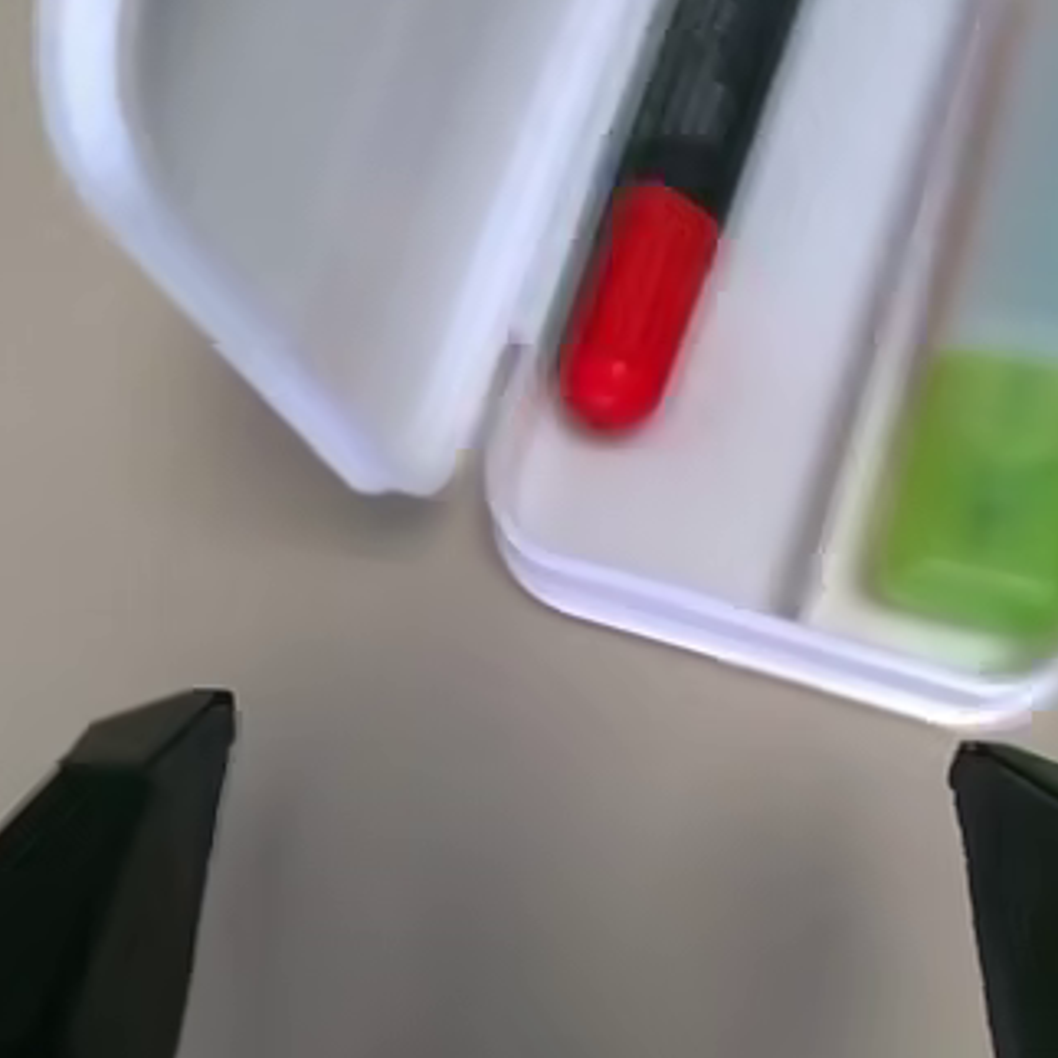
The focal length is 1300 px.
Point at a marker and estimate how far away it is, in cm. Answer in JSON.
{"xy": [722, 54], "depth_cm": 19.1}
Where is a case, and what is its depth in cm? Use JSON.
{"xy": [345, 129], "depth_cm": 14.8}
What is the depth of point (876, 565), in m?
0.183
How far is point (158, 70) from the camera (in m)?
0.115
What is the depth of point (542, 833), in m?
0.180
